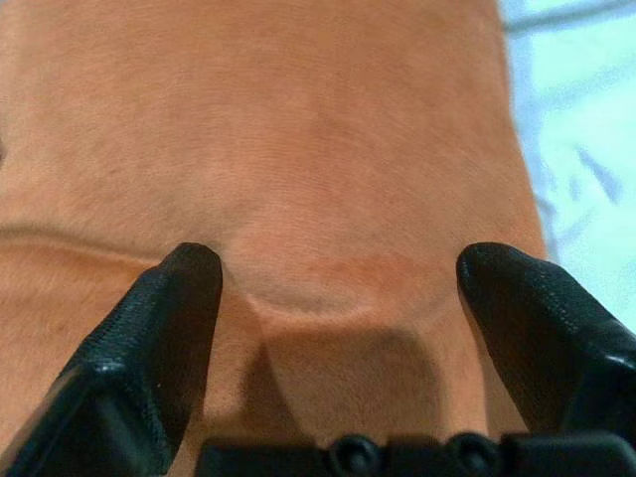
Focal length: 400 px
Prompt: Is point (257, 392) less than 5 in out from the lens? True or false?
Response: True

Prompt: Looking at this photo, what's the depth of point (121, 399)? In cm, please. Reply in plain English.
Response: The depth of point (121, 399) is 6.0 cm.

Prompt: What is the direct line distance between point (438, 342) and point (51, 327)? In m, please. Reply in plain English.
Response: As the crow flies, point (438, 342) to point (51, 327) is 0.096 m.

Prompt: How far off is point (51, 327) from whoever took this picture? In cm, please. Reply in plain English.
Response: In camera coordinates, point (51, 327) has a depth of 10.0 cm.

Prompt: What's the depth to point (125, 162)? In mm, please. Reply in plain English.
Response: In camera coordinates, point (125, 162) has a depth of 102 mm.

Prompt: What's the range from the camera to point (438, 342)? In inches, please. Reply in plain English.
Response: The distance from the camera to point (438, 342) is 3.8 in.

